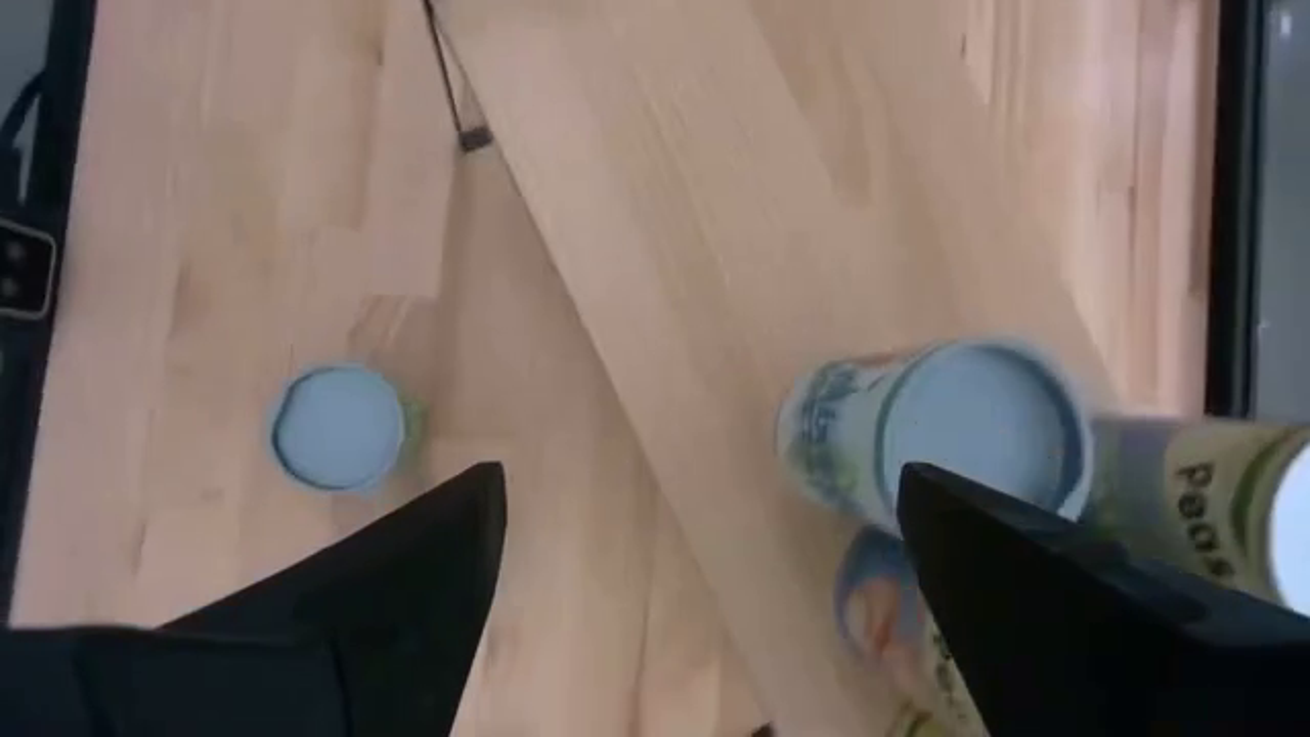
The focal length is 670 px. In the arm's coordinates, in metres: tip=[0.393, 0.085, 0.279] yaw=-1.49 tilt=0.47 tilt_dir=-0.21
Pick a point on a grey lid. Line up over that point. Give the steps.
Grey lid: at (338, 412)
Spot straight below the gripper: (598, 445)
Offset right in the image: about -0.131 m
Offset up in the image: about 0.018 m
Image right, in the arm's axes = (cos(yaw), sin(yaw)) = (cos(-1.49), sin(-1.49)) = (0.081, -0.997)
Image up, in the arm's axes = (-sin(yaw), cos(yaw)) = (0.997, 0.081)
Move = offset right * image right + offset up * image up = -0.131 * (0.081, -0.997) + 0.018 * (0.997, 0.081) = (0.007, 0.132) m
Goal = tip + move = (0.393, 0.085) + (0.007, 0.132) = (0.400, 0.217) m
Length of the move = sqrt(0.007^2 + 0.132^2) = 0.132 m
Lined up already (within 0.02 m)? 0.132 >= 0.02, so no
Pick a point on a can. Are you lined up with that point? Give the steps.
Can: at (967, 406)
Spot straight below the gripper: (598, 445)
Offset right in the image: about 0.091 m
Offset up in the image: about 0.016 m
Image right, in the arm's axes = (cos(yaw), sin(yaw)) = (cos(-1.49), sin(-1.49)) = (0.081, -0.997)
Image up, in the arm's axes = (-sin(yaw), cos(yaw)) = (0.997, 0.081)
Move = offset right * image right + offset up * image up = 0.091 * (0.081, -0.997) + 0.016 * (0.997, 0.081) = (0.023, -0.089) m
Goal = tip + move = (0.393, 0.085) + (0.023, -0.089) = (0.416, -0.004) m
Length of the move = sqrt(0.023^2 + (-0.089)^2) = 0.092 m
Lined up (within 0.02 m)? 0.092 >= 0.02, so no
